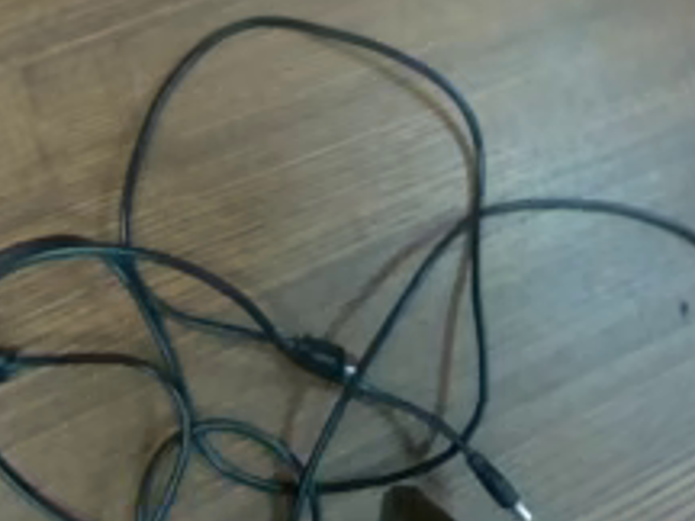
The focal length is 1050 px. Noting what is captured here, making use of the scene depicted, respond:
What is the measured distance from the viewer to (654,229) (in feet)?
1.51

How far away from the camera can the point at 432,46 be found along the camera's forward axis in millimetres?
420

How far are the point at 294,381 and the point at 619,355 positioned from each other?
0.14m

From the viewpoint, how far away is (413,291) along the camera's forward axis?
0.39m

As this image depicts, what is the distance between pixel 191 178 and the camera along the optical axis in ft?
1.21

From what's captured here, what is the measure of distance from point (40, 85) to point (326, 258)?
0.12 metres

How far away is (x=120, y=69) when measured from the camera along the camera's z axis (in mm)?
359

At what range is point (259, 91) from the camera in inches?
15.08

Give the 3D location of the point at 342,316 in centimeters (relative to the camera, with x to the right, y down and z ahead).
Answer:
(-0.4, 2.0, 38.9)

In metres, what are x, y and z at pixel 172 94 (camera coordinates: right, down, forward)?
(-0.063, -0.059, 0.367)

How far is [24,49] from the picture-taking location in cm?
34.4

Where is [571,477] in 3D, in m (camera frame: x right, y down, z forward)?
(0.082, 0.081, 0.427)

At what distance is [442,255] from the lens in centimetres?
41.1

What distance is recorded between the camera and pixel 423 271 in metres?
0.39

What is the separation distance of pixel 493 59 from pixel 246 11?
108mm

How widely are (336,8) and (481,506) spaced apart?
19.4 cm

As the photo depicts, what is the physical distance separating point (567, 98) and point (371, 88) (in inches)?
3.58
